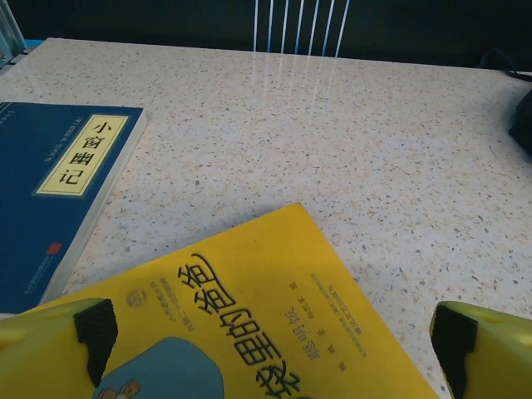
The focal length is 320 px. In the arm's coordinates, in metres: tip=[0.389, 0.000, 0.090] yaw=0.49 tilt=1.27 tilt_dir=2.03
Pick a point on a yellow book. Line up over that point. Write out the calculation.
Yellow book: pixel (250, 307)
Where the gripper would land: (258, 381)
Gap right in the image: about -0.005 m
Gap up in the image: about 0.032 m
Image right, in the arm's axes = (cos(yaw), sin(yaw)) = (cos(0.49), sin(0.49)) = (0.882, 0.471)
Image up, in the arm's axes = (-sin(yaw), cos(yaw)) = (-0.471, 0.882)
Move = gap right * image right + gap up * image up = -0.005 * (0.882, 0.471) + 0.032 * (-0.471, 0.882) = (-0.019, 0.026) m
Target = tip + move = (0.389, 0.000) + (-0.019, 0.026) = (0.370, 0.026) m
Distance to move = sqrt((-0.019)^2 + 0.026^2) = 0.032 m
Lined up before moving (within 0.02 m)? 0.032 >= 0.02, so no
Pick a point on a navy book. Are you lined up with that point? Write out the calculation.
Navy book: pixel (51, 191)
Where the gripper would land: (258, 381)
Gap right in the image: about -0.141 m
Gap up in the image: about 0.110 m
Image right, in the arm's axes = (cos(yaw), sin(yaw)) = (cos(0.49), sin(0.49)) = (0.882, 0.471)
Image up, in the arm's axes = (-sin(yaw), cos(yaw)) = (-0.471, 0.882)
Move = gap right * image right + gap up * image up = -0.141 * (0.882, 0.471) + 0.110 * (-0.471, 0.882) = (-0.176, 0.031) m
Target = tip + move = (0.389, 0.000) + (-0.176, 0.031) = (0.213, 0.031) m
Distance to move = sqrt((-0.176)^2 + 0.031^2) = 0.179 m
Lined up (within 0.02 m)? 0.179 >= 0.02, so no
